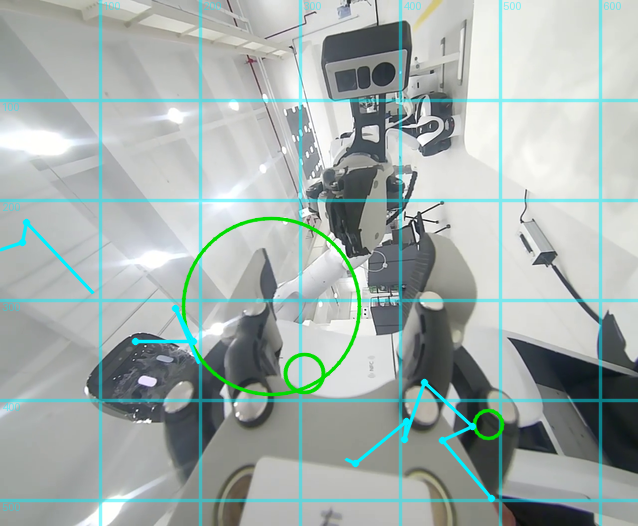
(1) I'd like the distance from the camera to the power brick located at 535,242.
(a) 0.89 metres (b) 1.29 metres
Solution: (b)
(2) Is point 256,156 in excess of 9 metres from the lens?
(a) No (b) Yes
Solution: (a)
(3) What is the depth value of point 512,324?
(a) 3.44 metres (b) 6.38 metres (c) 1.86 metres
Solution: (c)
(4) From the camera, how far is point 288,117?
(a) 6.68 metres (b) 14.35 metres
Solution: (a)
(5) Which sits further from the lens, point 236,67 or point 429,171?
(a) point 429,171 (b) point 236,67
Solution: (b)
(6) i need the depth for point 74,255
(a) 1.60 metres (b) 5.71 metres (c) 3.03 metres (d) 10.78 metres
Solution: (c)
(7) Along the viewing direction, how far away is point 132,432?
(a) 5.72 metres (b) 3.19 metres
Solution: (b)
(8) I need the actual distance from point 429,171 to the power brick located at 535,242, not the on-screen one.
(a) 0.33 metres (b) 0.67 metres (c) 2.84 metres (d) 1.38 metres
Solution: (c)
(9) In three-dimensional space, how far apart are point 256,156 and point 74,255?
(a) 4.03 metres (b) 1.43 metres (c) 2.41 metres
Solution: (a)
